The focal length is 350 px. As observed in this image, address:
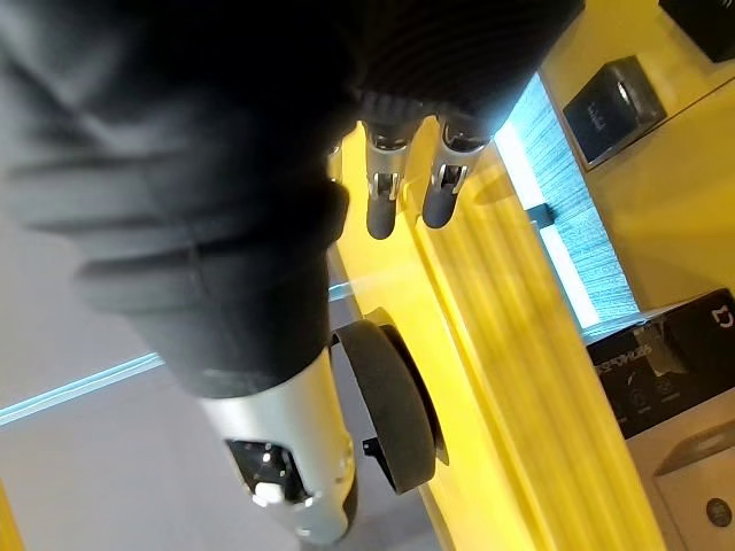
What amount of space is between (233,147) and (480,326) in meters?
0.144

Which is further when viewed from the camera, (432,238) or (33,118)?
(432,238)

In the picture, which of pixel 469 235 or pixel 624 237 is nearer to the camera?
pixel 469 235

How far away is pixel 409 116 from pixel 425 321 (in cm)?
13.5

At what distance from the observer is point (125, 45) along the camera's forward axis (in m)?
0.036

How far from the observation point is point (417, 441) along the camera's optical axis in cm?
28.3

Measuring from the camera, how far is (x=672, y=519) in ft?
1.335

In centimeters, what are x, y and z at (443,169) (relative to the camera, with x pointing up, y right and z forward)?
(4.8, 3.4, 13.6)

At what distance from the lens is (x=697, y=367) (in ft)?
1.428

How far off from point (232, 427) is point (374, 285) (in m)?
0.209

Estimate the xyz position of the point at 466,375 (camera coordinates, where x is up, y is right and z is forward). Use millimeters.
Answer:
(-42, 53, 168)

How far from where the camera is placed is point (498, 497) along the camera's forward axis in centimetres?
17.8

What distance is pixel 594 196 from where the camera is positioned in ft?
1.787

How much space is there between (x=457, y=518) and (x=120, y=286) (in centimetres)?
37.0

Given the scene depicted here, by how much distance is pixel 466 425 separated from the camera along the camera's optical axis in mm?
194

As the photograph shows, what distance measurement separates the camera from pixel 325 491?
112 millimetres

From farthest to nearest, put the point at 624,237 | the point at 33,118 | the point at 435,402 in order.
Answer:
the point at 624,237 → the point at 435,402 → the point at 33,118

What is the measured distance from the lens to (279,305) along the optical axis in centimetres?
6.7

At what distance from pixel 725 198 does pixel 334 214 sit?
531mm

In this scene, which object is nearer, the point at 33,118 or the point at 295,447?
the point at 33,118

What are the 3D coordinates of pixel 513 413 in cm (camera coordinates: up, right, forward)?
(-5.7, 7.2, 15.9)

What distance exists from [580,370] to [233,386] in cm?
15.4

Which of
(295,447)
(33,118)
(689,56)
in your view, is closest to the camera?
(33,118)
